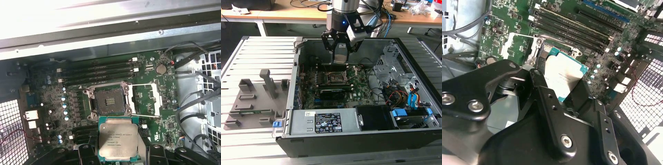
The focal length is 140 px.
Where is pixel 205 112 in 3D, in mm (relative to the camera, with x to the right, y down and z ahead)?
(212, 63, 301)

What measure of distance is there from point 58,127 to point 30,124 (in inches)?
2.16

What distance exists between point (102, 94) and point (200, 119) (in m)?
0.230

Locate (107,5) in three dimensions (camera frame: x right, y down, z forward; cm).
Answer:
(-0.6, -17.2, 29.6)

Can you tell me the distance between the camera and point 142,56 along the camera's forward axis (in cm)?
28.4

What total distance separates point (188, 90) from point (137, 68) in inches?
5.37

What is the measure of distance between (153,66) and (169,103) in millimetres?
87

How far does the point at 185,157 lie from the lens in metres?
0.094

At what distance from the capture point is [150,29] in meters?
0.132

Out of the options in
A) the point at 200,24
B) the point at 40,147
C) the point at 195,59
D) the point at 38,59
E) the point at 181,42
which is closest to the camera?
the point at 200,24

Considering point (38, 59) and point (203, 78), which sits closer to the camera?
point (38, 59)

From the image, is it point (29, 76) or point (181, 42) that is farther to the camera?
point (29, 76)

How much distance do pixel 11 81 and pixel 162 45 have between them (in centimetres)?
25.3

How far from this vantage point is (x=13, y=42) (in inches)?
5.04

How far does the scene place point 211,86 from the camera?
0.897ft

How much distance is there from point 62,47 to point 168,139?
11.07 inches

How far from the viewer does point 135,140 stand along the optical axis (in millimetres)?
148

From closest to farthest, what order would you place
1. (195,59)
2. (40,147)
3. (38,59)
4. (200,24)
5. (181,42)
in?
(200,24) → (38,59) → (181,42) → (40,147) → (195,59)

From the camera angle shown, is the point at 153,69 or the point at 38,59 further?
the point at 153,69

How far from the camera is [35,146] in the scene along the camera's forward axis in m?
0.270

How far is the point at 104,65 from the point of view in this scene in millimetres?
280

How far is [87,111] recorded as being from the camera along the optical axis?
0.941 feet

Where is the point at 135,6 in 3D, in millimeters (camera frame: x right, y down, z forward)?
(54, -169, 296)
